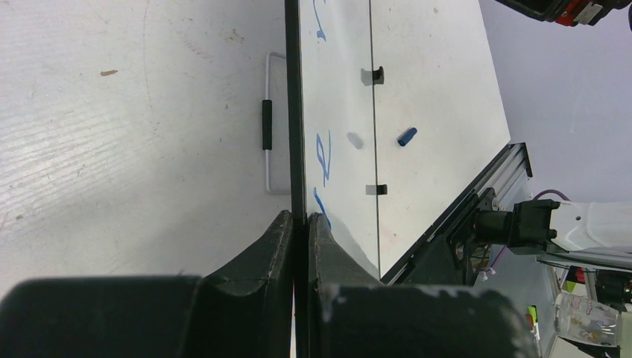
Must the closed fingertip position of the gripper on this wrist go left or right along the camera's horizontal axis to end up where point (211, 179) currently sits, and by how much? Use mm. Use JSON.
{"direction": "left", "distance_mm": 92}

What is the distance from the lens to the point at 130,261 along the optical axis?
10.24 inches

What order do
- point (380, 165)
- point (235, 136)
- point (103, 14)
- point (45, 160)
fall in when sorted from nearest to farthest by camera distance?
point (45, 160) → point (103, 14) → point (235, 136) → point (380, 165)

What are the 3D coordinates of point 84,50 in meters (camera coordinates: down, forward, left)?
(-0.102, 0.246, 0.177)

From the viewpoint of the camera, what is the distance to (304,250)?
0.125 m

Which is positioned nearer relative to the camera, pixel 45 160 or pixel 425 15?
pixel 45 160

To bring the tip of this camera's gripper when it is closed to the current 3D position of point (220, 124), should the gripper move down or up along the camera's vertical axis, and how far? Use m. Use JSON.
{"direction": "up", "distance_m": 0.074}

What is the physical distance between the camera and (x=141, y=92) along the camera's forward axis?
0.269 metres

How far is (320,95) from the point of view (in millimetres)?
167

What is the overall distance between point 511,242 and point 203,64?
53.1 centimetres

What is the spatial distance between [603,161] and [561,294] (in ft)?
1.328

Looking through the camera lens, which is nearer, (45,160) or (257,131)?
(45,160)

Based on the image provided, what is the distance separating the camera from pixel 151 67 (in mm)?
275

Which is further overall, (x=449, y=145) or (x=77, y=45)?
(x=449, y=145)

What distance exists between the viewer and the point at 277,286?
77 millimetres

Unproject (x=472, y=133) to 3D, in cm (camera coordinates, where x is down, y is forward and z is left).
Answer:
(-9.8, 63.0, -31.1)

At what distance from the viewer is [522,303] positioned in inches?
29.47

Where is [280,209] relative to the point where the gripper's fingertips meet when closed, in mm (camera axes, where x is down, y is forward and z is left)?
(11, 200, 31)

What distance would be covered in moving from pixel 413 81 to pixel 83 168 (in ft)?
1.481

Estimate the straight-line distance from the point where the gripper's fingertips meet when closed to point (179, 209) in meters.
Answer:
0.177

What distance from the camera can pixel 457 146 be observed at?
590 mm

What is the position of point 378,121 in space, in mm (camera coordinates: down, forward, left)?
(-86, 453, -90)

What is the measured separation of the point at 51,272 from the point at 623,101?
0.897 m

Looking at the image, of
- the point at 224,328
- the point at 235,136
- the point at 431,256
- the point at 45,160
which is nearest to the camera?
the point at 224,328

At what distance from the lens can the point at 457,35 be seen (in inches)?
23.61

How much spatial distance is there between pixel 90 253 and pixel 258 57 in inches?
9.35

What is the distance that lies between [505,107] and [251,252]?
2.765ft
